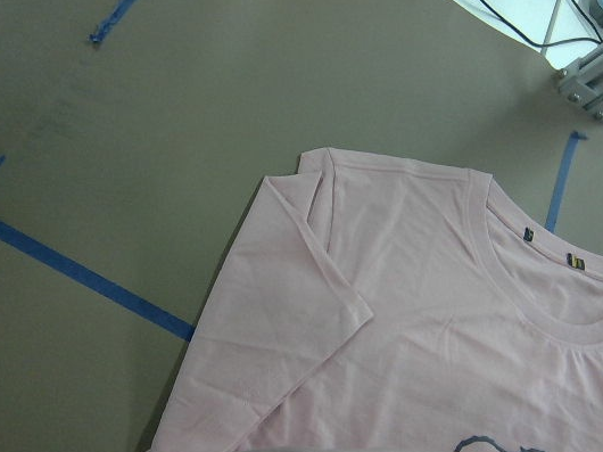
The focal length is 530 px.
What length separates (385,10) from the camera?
494mm

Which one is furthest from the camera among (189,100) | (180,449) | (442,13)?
(442,13)

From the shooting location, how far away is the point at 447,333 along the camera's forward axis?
407mm

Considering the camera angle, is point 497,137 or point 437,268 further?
point 497,137

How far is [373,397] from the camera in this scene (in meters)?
0.369

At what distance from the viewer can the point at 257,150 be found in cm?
40.1

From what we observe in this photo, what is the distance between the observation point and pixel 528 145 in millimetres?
504

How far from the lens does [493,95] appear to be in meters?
0.509

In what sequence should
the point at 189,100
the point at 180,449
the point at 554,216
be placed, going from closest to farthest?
the point at 180,449
the point at 189,100
the point at 554,216

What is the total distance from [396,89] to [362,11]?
0.080 meters

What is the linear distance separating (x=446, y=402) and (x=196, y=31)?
13.38 inches

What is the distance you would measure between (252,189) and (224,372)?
13.3 centimetres

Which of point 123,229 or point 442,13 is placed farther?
point 442,13

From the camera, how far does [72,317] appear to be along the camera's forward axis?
1.043ft

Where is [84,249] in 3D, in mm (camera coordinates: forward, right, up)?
(333, -139, -15)

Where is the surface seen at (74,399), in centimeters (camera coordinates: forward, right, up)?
(30.4, -13.3, -10.2)

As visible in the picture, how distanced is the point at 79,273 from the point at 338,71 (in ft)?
0.876

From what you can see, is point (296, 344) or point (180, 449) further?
point (296, 344)

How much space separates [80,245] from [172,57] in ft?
0.530

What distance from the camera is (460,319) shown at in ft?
1.362

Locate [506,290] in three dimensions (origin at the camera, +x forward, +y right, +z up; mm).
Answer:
(440, 168, -53)

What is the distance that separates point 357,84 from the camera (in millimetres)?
456

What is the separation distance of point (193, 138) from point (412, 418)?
254mm
